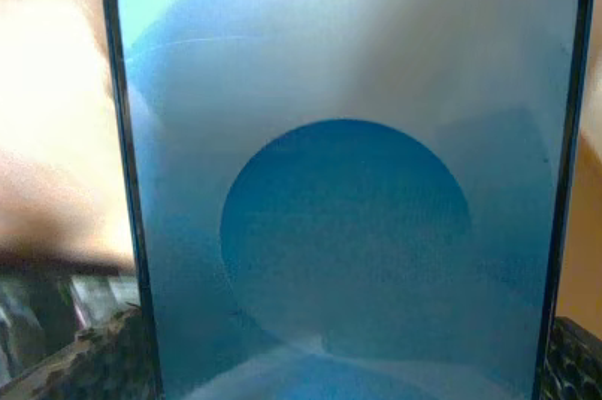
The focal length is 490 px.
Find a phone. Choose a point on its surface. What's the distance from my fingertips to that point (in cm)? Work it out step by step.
Where the fingertips would meet: at (352, 340), depth ≈ 9.5 cm
Phone: at (348, 66), depth ≈ 7.6 cm
Ahead = object depth − fingertip depth = 7.6 − 9.5 = -1.9 cm
Right of the fingertips ≈ 0.0 cm
Down from the fingertips ≈ -5.0 cm
Straight-line distance = √(ahead² + right² + down²) = √((-1.9)² + 0.0² + (-5.0)²) = 5.3 cm
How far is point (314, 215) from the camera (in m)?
0.083
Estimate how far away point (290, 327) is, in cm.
8.9
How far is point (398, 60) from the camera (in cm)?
7.6
